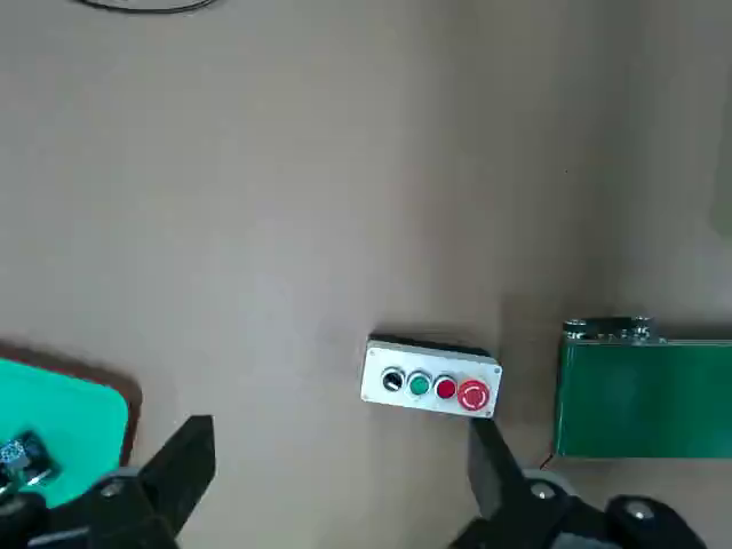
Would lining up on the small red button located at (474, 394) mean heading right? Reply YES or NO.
YES
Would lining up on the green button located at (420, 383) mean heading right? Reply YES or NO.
YES
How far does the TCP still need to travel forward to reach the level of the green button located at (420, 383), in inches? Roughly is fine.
Roughly 15 in.
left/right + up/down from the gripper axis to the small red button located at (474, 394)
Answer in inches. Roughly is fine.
The gripper should go 5 in right and 5 in down.
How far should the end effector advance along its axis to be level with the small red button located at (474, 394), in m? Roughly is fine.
Estimated 0.37 m.
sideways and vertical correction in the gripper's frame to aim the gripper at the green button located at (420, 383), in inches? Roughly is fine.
The in-plane displacement from the gripper axis to the green button located at (420, 383) amounts to 3 in right and 5 in down.
